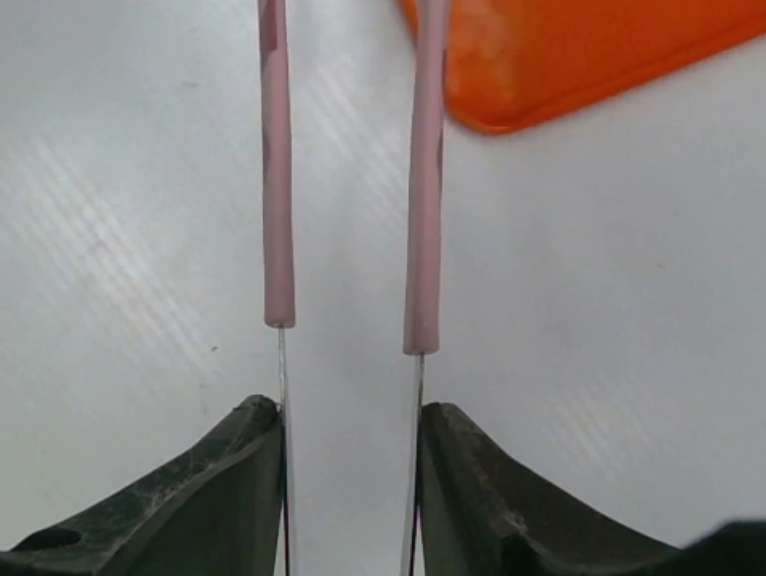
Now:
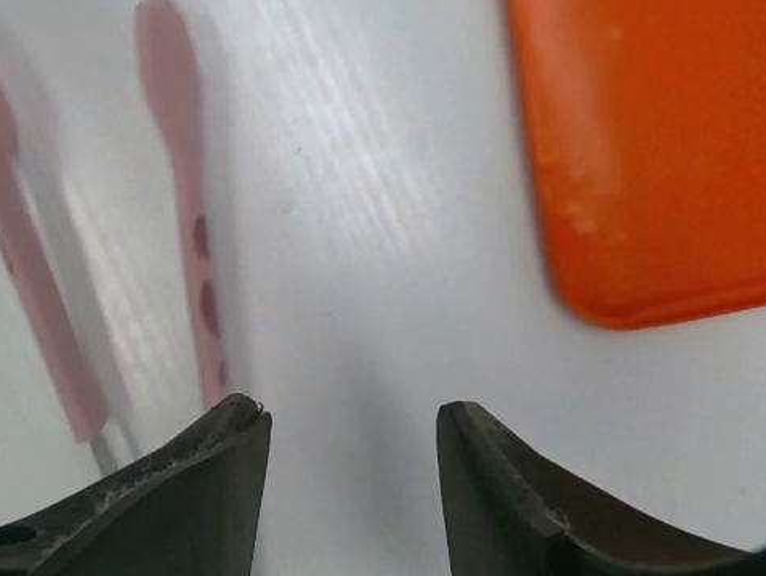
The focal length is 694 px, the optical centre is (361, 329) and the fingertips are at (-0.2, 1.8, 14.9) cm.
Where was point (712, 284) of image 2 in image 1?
[587, 77]
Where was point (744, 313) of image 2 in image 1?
[619, 96]
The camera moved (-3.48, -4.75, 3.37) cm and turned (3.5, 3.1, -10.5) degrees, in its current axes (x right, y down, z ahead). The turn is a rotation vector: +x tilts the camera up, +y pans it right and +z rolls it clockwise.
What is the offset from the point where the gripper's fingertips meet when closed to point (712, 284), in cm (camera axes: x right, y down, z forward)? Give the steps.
Same point in image 1: (587, 77)
Lens distortion: small
With the camera's turn undone = (587, 77) rotated by (-3.5, -3.1, 10.5) degrees = (579, 168)
Disparity in x = 579 - 712 = -133 px
Pixels from centre = 579 - 361 = 218 px
Depth = (focal length * move right - pixels from centre * move ahead) / disparity = (694 * (-3.48) - 218 * 3.37) / (-133) = (-2415.12 - 734.66) / (-133) = -3149.78 / (-133) = 23.7 cm
Right of the camera = (x - centre x) * depth / focal length = (712 - 361) * 23.7 / 694 = 12.0 cm
Down from the camera = (y - centre y) * depth / focal length = (284 - 329) * 23.7 / 694 = -1.5 cm
From the fingertips = (right, down, depth) - fingertips = (12.0, -1.5, 23.7) - (-0.2, 1.8, 14.9) = (12.2, -3.3, 8.8) cm
Between the fingers? no
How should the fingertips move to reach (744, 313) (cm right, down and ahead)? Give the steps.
Same point in image 1: (619, 96)
Lens distortion: small
With the camera's turn undone = (619, 96) rotated by (-3.5, -3.1, 10.5) degrees = (606, 191)
Disparity in x = 606 - 744 = -138 px
Pixels from centre = 606 - 361 = 245 px
Depth = (focal length * move right - pixels from centre * move ahead) / disparity = (694 * (-3.48) - 245 * 3.37) / (-138) = (-2415.12 - 825.65) / (-138) = -3240.77 / (-138) = 23.5 cm
Right of the camera = (x - centre x) * depth / focal length = (744 - 361) * 23.5 / 694 = 13.0 cm
Down from the camera = (y - centre y) * depth / focal length = (313 - 329) * 23.5 / 694 = -0.5 cm
From the fingertips = (right, down, depth) - fingertips = (13.0, -0.5, 23.5) - (-0.2, 1.8, 14.9) = (13.2, -2.3, 8.6) cm
Between the fingers? no
